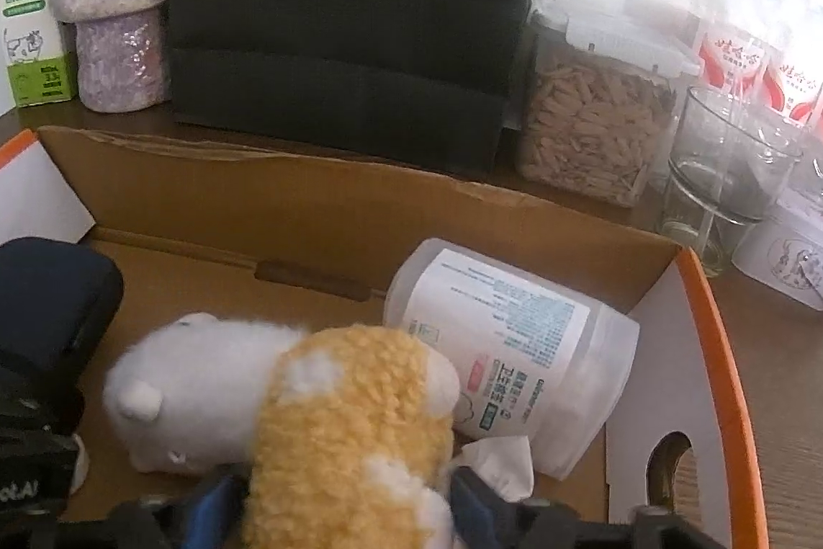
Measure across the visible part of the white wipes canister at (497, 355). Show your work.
True size ≈ 6.0 cm
Edges: (460, 433), (537, 275)
Size in the image = sqrt((537 - 460)^2 + (433 - 275)^2) = 176 px
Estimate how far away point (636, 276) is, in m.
0.21
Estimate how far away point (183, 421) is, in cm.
15.8
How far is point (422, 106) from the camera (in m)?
0.33
